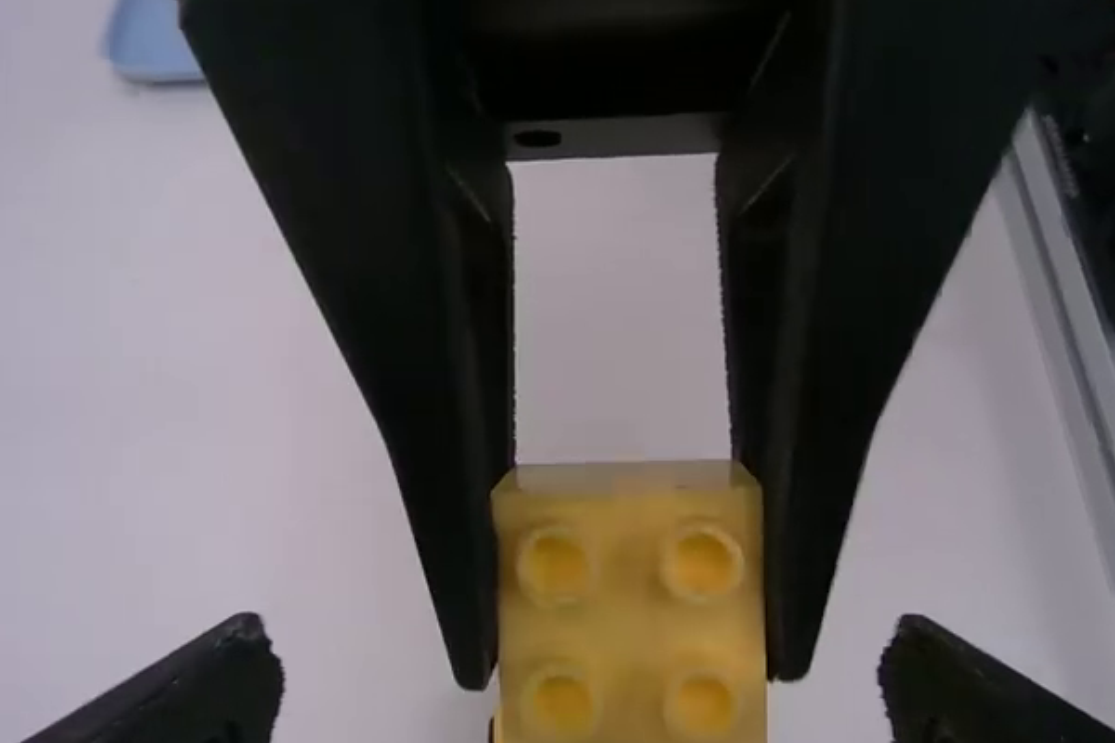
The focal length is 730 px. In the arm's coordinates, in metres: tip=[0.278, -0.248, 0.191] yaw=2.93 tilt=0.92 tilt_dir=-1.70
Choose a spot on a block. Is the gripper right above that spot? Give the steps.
Block: pixel (630, 636)
Where the gripper would land: (575, 656)
Gap right in the image ≈ 0.007 m
Gap up in the image ≈ 0.001 m
Image right, in the arm's axes = (cos(yaw), sin(yaw)) = (cos(2.93), sin(2.93)) = (-0.978, 0.210)
Image up, in the arm's axes = (-sin(yaw), cos(yaw)) = (-0.210, -0.978)
Move = gap right · image right + gap up · image up = 0.007 · (-0.978, 0.210) + 0.001 · (-0.210, -0.978) = (-0.007, 0.000) m
Goal = tip + move = (0.278, -0.248) + (-0.007, 0.000) = (0.271, -0.248) m
Length of the move = √((-0.007)² + 0.000²) = 0.007 m
Lined up (within 0.02 m)? 0.007 < 0.02, so yes
